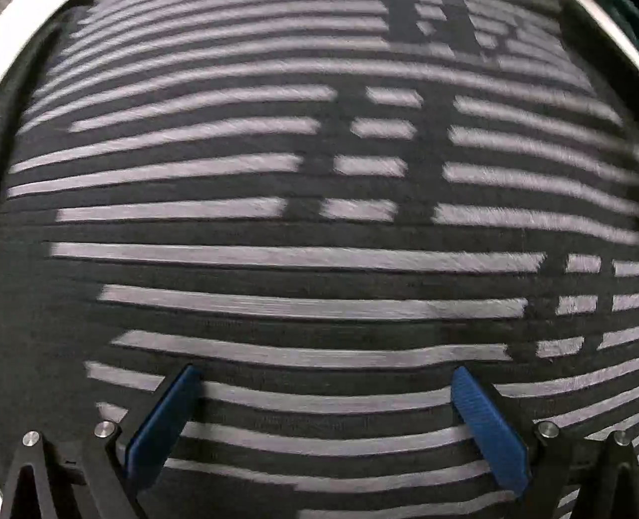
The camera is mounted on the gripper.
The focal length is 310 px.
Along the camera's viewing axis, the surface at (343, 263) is 0.11 m out.
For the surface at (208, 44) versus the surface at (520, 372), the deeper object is the surface at (208, 44).
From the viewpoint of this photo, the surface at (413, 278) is 0.10 m away.
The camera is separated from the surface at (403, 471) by 0.09 m.
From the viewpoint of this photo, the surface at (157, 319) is 0.11 m away.
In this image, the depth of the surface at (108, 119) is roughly 0.12 m.
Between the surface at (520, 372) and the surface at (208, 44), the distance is 0.22 m.
